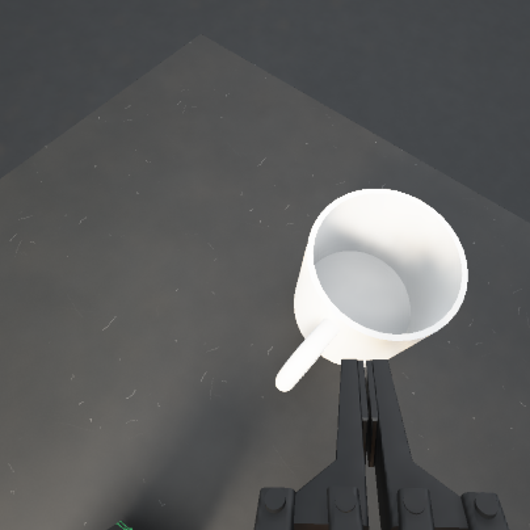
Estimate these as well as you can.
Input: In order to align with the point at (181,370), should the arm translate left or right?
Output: Left.
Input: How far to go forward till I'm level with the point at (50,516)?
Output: 12 millimeters.
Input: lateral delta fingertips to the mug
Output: 20 millimeters to the right.
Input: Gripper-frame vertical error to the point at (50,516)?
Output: 113 millimeters down.
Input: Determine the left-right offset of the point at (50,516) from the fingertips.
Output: 150 millimeters to the left.
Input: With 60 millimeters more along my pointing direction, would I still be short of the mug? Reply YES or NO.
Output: YES.
